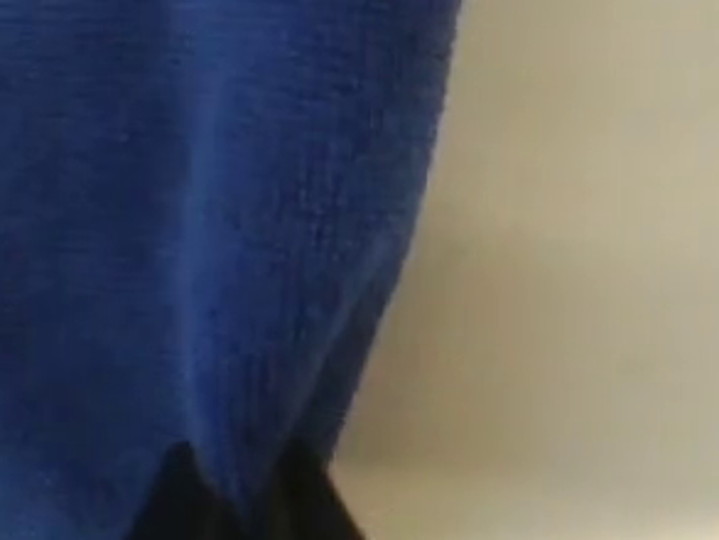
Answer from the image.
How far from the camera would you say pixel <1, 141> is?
4.6 in.
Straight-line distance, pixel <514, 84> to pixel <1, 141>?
2.0 in.
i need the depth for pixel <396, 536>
5.0 in.
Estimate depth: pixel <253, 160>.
4.3 in.
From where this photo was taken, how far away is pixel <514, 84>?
4.5 in.
